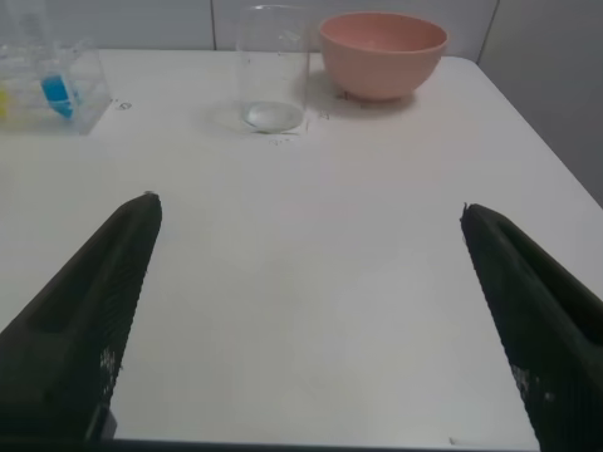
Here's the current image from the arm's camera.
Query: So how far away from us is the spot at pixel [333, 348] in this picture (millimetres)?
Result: 248 millimetres.
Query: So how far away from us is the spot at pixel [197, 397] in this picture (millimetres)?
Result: 219 millimetres.
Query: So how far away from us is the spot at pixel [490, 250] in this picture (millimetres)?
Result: 109 millimetres.
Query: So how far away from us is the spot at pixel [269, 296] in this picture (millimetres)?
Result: 274 millimetres.
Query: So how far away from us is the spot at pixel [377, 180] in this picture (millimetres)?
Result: 381 millimetres.
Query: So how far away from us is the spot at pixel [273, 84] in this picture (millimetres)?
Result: 408 millimetres.
